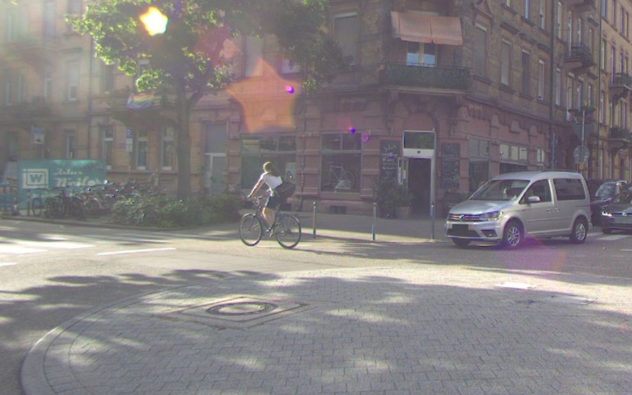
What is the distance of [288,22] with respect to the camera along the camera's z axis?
61.2ft

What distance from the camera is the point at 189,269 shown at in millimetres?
9868

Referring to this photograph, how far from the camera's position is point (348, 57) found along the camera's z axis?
19.4 m

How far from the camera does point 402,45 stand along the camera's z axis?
23.0 metres

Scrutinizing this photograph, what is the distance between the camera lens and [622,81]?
40.5 meters

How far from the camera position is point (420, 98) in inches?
901

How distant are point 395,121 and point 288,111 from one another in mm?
4935

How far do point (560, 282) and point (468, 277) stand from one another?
1.20 meters

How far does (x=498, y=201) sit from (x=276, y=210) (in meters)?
4.96

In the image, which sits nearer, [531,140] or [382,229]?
[382,229]

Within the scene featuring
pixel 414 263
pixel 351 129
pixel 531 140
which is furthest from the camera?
pixel 531 140

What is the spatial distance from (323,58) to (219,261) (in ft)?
31.8

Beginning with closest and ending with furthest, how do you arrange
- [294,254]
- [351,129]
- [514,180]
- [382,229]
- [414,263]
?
[414,263] < [294,254] < [514,180] < [382,229] < [351,129]

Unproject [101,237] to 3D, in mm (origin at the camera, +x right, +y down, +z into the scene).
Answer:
(-4616, 831, 14937)

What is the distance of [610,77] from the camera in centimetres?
4193

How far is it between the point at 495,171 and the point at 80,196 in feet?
51.9

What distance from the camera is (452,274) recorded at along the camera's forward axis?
8441 millimetres

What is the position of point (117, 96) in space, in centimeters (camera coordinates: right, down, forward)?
(-954, -479, 3278)

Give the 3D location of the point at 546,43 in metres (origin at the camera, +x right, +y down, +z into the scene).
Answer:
(11.90, -7.68, 31.10)

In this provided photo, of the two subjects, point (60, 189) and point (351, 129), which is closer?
point (60, 189)

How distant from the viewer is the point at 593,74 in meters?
38.3

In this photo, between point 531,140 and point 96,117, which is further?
point 96,117

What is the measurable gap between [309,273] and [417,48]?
16.2 meters
